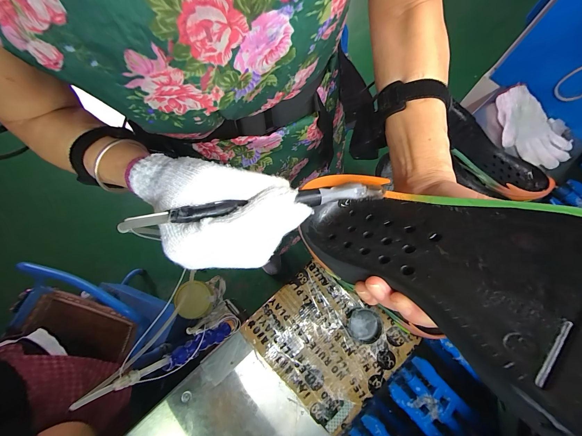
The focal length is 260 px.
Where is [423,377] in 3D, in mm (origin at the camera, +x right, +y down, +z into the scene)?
(255, 307, 500)

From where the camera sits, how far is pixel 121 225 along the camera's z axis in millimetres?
220

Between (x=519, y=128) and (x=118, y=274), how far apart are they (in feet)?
4.666

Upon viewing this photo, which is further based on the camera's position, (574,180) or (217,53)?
(574,180)

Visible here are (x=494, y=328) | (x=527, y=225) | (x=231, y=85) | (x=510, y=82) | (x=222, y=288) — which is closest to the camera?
(x=494, y=328)

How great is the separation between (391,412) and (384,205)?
677 millimetres

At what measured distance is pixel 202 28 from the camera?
0.149 metres

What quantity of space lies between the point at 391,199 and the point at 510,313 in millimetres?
117

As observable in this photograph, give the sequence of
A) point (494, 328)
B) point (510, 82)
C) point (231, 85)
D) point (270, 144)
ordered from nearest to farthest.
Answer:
point (494, 328)
point (231, 85)
point (270, 144)
point (510, 82)

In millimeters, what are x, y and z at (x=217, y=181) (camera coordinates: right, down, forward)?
(-55, -27, 195)

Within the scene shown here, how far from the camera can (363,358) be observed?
18.61 inches

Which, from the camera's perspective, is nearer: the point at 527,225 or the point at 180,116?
the point at 527,225

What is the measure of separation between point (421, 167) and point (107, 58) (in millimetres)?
243

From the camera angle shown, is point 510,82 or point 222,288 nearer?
point 222,288

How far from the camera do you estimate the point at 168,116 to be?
193 mm

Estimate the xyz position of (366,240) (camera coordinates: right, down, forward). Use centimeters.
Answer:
(6.3, 1.9, 22.0)

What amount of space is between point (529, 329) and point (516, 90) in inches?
28.08

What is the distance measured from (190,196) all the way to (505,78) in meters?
0.833

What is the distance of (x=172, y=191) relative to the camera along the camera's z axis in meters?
0.195

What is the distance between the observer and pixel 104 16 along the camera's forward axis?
0.428 feet

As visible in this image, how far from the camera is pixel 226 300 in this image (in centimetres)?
57.5

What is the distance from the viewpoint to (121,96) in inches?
6.50

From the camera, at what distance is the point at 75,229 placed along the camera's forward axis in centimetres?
112.1
